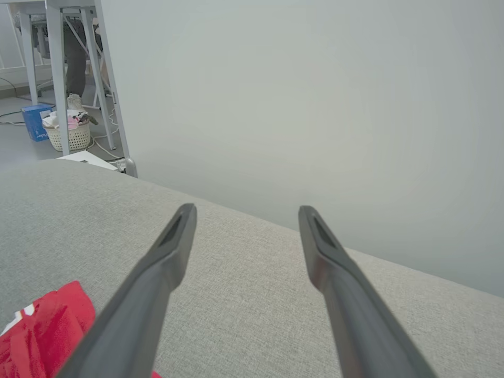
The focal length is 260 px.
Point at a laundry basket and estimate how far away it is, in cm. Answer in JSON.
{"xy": [79, 134], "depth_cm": 148.2}
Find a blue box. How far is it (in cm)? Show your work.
Location: (37, 112)
Edges: (36, 105), (41, 139)
Apparent size = √((41 - 36)² + (139 - 105)²) = 34 px
Real size ≈ 22.0 cm
Depth = focal length · real size / apparent size = 260 · 22.0 / 34 = 168.2 cm
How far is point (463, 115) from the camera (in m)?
0.383
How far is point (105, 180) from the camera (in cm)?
52.5
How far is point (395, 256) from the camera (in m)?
0.534
